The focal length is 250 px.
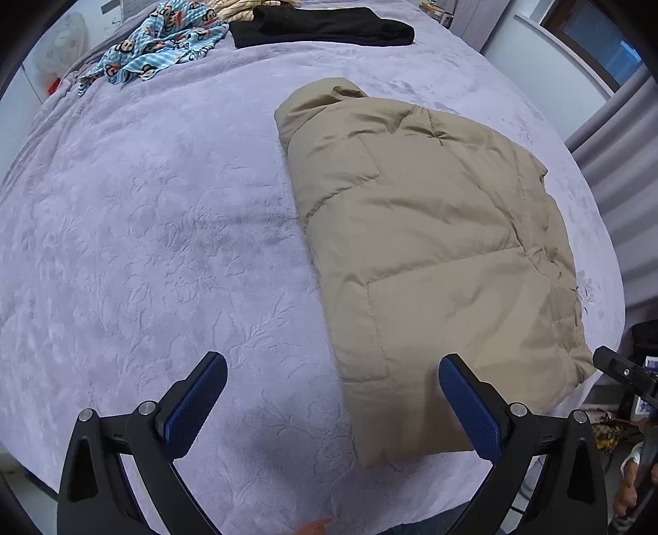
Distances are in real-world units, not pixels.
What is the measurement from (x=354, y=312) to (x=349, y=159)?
11.7 centimetres

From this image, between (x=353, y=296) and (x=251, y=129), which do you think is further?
(x=251, y=129)

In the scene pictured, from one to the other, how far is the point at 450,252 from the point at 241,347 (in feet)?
0.624

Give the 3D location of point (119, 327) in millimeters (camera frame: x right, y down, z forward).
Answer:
(-230, 49, 205)

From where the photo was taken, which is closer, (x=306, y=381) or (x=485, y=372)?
(x=485, y=372)

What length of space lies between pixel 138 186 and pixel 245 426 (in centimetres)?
32.1

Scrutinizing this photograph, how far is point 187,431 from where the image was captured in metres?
0.066

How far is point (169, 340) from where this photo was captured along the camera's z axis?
0.213 m

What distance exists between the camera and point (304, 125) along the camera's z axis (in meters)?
0.221

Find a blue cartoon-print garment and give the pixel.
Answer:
[161, 45]

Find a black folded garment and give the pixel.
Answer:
(321, 24)

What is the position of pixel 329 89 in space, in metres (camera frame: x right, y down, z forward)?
(-0.002, -0.210, 0.221)

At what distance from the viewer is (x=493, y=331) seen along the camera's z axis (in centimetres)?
13.8

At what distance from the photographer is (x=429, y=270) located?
15.2cm

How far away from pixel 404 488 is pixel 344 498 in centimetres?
5.7

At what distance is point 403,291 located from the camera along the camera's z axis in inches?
5.91

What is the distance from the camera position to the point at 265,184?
27.5 centimetres

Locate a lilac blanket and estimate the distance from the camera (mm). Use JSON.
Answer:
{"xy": [144, 246], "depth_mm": 237}

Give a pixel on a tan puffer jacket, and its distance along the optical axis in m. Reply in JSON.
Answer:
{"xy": [432, 246], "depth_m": 0.157}

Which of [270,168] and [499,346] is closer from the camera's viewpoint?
[499,346]

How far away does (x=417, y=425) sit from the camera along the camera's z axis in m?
0.129
